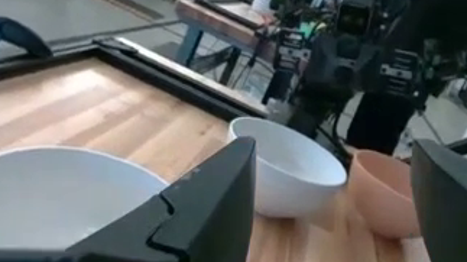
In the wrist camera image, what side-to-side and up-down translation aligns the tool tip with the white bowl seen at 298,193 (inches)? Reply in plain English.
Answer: Move 0 in left and 9 in down.
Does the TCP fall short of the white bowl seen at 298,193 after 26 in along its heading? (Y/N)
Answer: N
